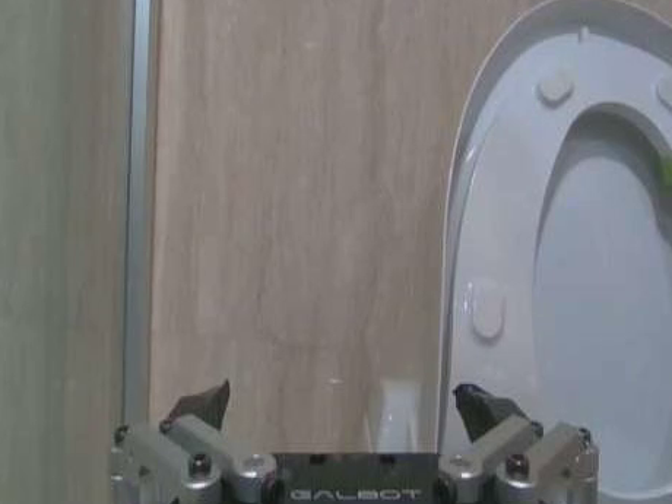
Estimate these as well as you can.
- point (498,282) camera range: 450 millimeters
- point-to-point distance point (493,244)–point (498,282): 28 millimeters
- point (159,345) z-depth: 722 millimeters
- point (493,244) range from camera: 459 millimeters
